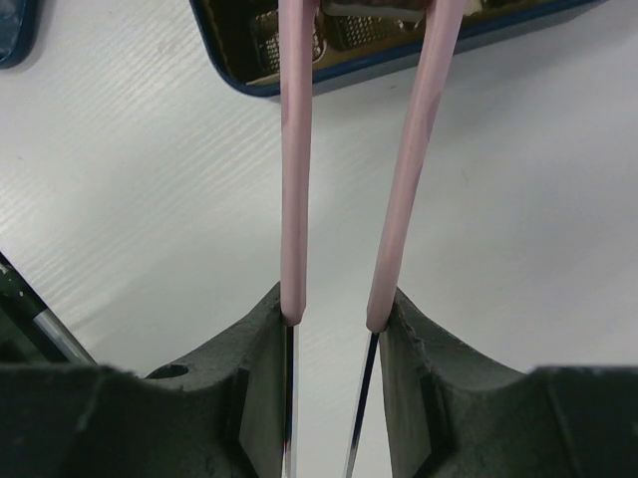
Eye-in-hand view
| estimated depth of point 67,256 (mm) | 272 |
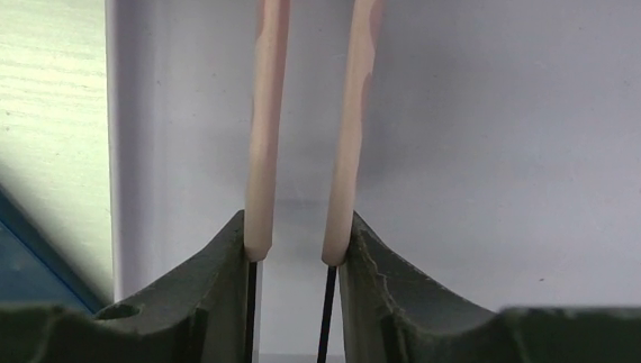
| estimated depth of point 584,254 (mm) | 185 |
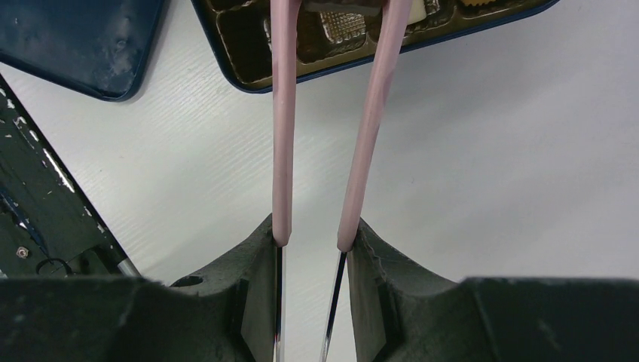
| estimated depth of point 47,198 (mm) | 301 |
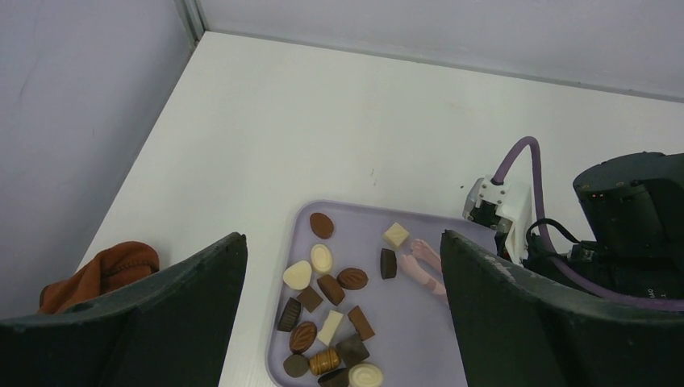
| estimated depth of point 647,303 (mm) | 231 |
